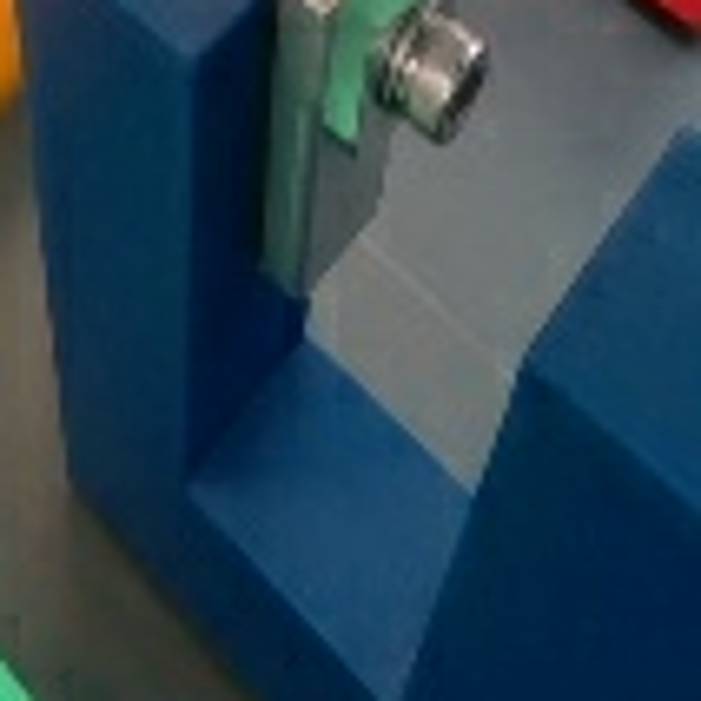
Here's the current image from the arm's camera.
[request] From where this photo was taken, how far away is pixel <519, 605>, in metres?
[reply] Close to 0.124 metres.
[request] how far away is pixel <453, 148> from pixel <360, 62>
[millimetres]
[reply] 130 millimetres or so.
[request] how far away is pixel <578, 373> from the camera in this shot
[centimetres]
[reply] It's about 10.4 centimetres away.
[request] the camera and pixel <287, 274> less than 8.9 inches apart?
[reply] yes
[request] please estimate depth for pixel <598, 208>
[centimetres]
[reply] That's 24.9 centimetres.
